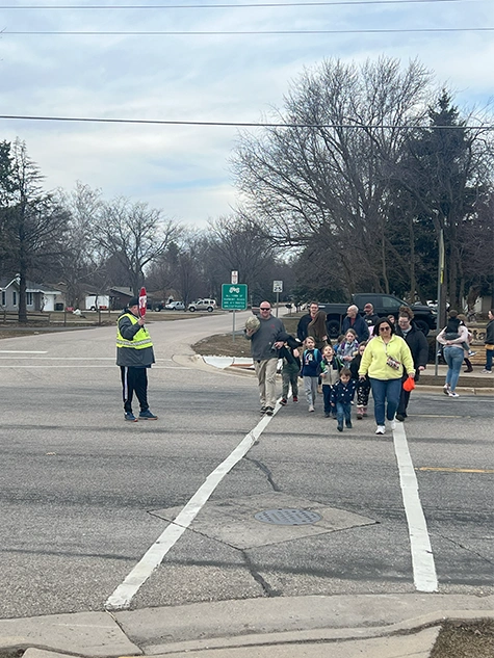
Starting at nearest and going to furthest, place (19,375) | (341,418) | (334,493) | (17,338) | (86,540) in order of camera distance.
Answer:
1. (86,540)
2. (334,493)
3. (341,418)
4. (19,375)
5. (17,338)

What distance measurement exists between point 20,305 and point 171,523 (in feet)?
157

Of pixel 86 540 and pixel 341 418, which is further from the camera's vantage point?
pixel 341 418

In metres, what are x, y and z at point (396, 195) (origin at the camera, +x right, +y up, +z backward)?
(6.86, 6.10, -33.94)

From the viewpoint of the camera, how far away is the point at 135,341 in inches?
450

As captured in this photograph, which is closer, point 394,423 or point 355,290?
point 394,423

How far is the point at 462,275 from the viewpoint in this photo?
33.1 meters

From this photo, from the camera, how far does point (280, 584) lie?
5027mm

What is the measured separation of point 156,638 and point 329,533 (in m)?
2.24

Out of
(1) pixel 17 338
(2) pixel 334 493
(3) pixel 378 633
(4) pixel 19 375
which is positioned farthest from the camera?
(1) pixel 17 338

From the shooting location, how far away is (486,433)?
11.1 meters

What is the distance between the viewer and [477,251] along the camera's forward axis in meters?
29.5

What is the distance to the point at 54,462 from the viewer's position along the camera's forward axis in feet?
28.7

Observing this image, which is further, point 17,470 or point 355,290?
point 355,290

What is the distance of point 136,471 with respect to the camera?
8289 mm

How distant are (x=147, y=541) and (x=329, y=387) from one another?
676 centimetres

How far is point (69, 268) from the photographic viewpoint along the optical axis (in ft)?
247

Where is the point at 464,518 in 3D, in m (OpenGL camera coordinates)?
(1.95, -1.70, -6.63)

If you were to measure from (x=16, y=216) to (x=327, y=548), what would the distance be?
4674 cm

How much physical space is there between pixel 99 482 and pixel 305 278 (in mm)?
32209

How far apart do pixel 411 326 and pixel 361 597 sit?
320 inches

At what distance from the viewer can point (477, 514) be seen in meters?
6.77

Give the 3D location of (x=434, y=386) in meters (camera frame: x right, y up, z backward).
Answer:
(4.23, -1.29, -16.73)
